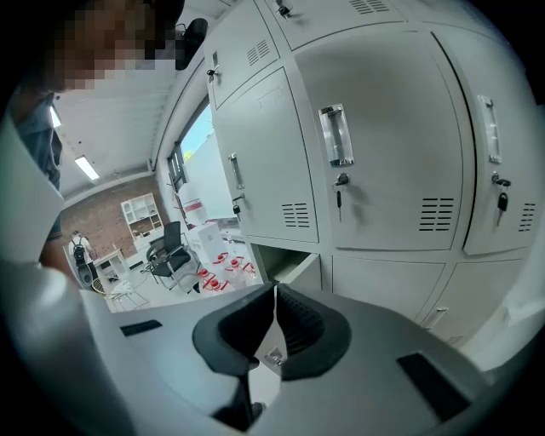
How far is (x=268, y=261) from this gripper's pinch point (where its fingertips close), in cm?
44.7

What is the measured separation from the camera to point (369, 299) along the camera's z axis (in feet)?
0.87

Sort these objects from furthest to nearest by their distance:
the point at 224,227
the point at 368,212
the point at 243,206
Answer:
the point at 224,227, the point at 243,206, the point at 368,212

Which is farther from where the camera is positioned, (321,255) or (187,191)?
(187,191)

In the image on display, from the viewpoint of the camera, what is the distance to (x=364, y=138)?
0.17m

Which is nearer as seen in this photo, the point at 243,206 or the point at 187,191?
the point at 243,206

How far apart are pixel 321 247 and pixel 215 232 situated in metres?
1.46

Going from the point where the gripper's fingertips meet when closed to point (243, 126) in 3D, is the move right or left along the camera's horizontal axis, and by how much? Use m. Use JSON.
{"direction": "left", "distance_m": 0.075}

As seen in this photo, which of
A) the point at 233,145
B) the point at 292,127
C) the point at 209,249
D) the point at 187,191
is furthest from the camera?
the point at 209,249

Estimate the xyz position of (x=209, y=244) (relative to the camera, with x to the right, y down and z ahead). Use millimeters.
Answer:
(-765, 297, 1424)

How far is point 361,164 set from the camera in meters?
0.19

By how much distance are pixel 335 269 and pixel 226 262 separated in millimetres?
1196

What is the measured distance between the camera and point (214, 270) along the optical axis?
126.2 centimetres

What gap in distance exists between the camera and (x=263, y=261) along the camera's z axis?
0.52 m

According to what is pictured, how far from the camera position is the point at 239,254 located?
5.280 feet

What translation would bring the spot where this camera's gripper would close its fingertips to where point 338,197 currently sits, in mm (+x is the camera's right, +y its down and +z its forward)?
(120, -92, 104)

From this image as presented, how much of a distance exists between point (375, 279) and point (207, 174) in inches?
91.48

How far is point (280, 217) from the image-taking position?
342mm

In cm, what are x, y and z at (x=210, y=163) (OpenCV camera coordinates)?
(-95.7, -84.5, 173.8)

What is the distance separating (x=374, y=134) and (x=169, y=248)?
8.083 ft

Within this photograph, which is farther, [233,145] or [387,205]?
[233,145]

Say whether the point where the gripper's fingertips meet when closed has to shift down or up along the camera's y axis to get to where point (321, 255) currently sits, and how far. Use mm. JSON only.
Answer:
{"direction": "down", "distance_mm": 36}

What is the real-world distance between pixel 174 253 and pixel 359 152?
2288mm

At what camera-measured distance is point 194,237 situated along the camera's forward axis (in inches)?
53.75

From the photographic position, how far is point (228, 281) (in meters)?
1.05

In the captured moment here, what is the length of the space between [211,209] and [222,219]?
333 millimetres

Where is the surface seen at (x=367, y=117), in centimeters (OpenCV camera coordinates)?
(15.3, -16.9, 15.0)
